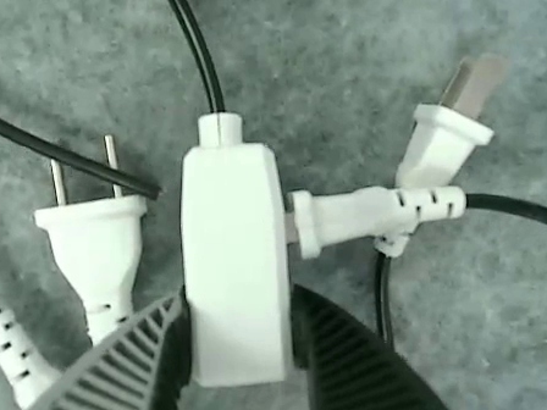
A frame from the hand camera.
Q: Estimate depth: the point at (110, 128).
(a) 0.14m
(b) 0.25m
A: (a) 0.14m
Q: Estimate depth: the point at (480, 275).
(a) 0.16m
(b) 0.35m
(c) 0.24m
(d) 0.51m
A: (a) 0.16m
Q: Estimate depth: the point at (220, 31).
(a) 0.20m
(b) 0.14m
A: (b) 0.14m
